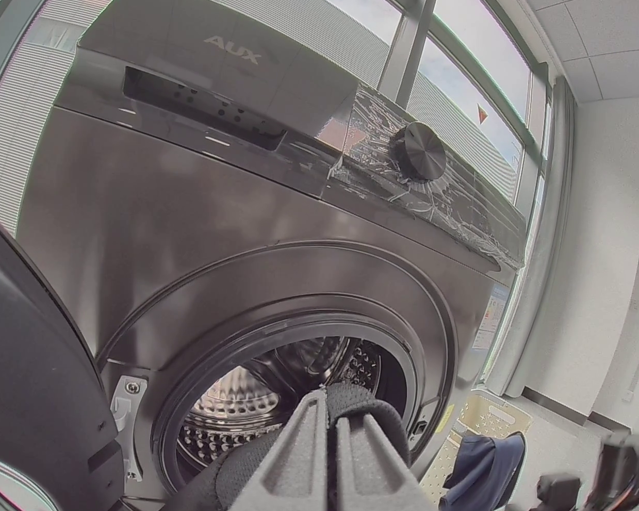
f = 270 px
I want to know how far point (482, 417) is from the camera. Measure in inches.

About 28.1 inches

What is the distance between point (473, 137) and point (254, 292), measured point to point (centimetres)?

About 174.0 centimetres

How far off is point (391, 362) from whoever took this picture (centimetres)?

About 31.1 centimetres

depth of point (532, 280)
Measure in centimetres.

About 171.9 centimetres

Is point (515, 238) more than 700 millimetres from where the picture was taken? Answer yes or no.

No

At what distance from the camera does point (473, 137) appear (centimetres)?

About 142.1 centimetres

